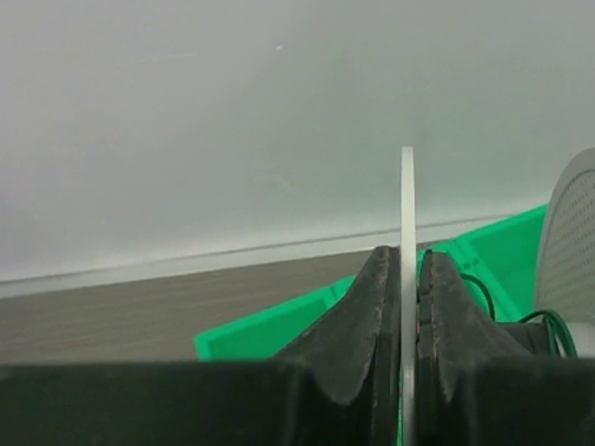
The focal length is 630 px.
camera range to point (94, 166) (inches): 25.5
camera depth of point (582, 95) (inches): 23.0
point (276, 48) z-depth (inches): 21.8
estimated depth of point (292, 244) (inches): 28.1
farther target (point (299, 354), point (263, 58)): point (263, 58)
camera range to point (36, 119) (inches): 23.9
